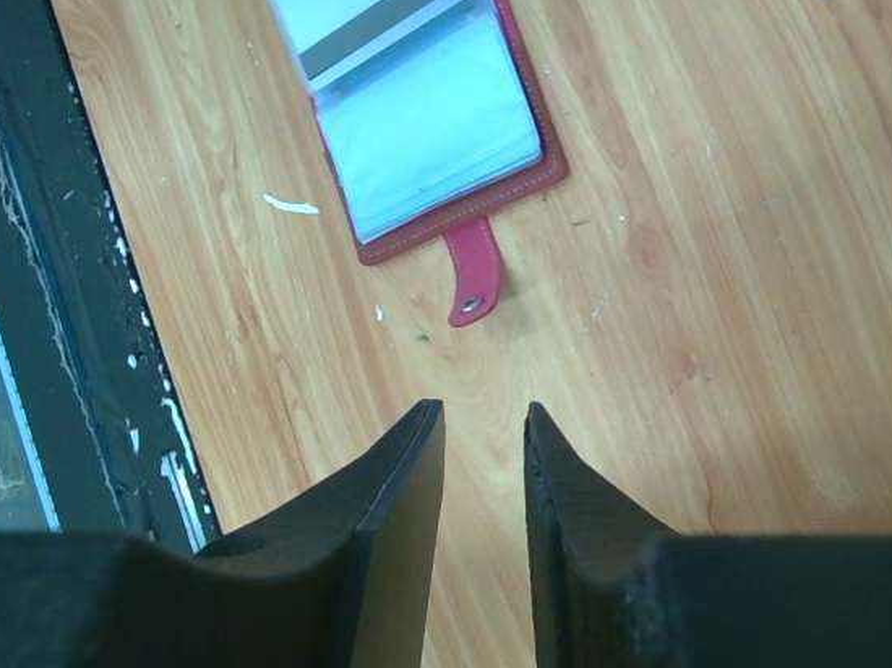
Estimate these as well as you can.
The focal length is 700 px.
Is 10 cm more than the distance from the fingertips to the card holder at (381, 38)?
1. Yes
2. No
2
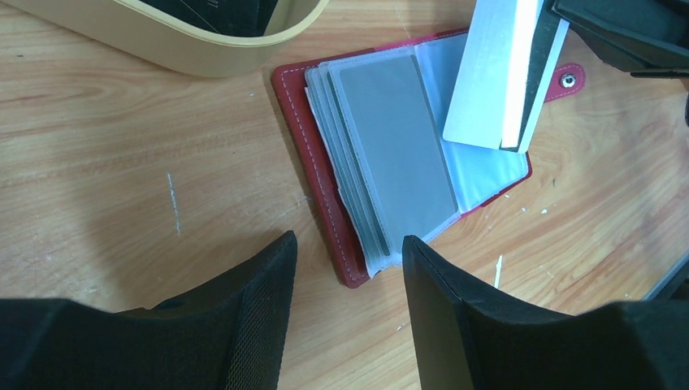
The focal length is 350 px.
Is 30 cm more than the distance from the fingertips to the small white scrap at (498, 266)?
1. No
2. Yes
2
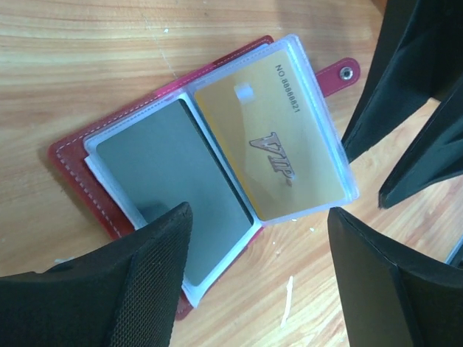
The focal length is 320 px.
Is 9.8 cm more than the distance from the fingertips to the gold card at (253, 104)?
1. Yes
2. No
1
